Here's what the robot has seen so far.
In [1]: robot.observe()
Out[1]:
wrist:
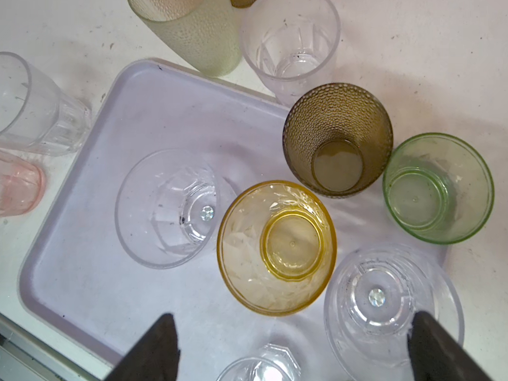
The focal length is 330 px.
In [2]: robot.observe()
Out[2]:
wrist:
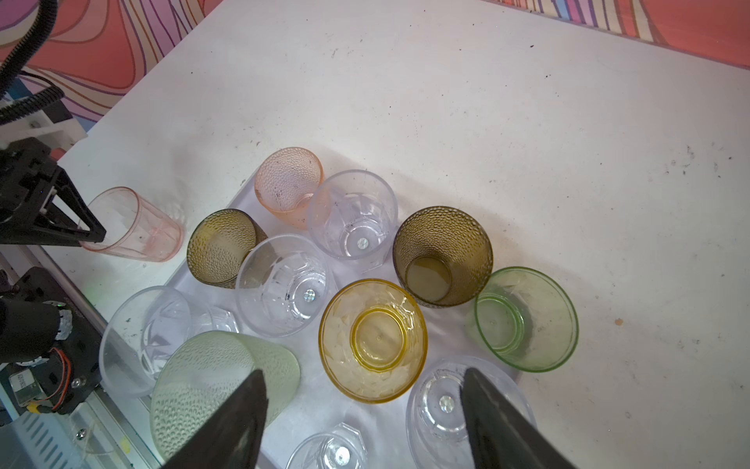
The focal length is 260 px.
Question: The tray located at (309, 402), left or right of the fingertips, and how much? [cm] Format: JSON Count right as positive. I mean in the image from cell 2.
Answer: {"right_cm": -5.0}

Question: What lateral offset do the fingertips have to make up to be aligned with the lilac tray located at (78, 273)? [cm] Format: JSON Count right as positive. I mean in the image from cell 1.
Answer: {"right_cm": -21.0}

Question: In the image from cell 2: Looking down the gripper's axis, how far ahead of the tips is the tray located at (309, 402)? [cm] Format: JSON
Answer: {"answer_cm": 10.9}

